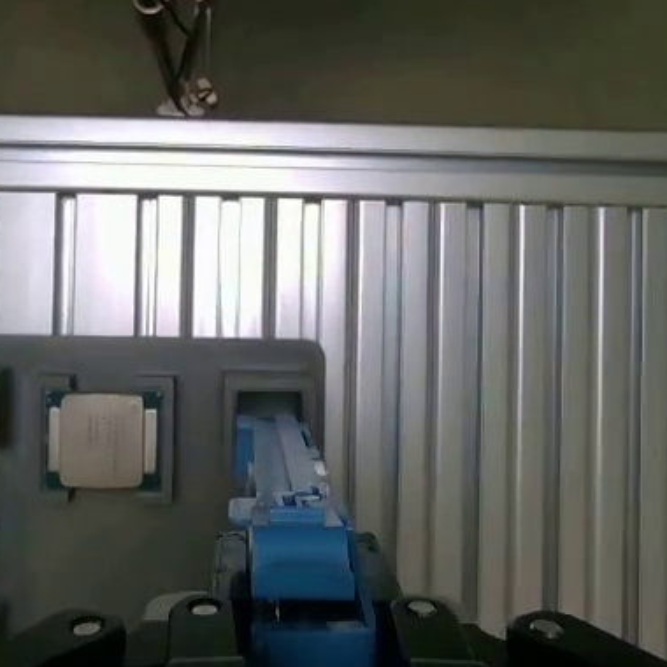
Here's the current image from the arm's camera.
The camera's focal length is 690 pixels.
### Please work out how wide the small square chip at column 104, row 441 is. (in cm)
Somewhere near 4.9 centimetres.

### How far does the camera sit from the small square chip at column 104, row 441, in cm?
Roughly 30.7 centimetres from the viewpoint.

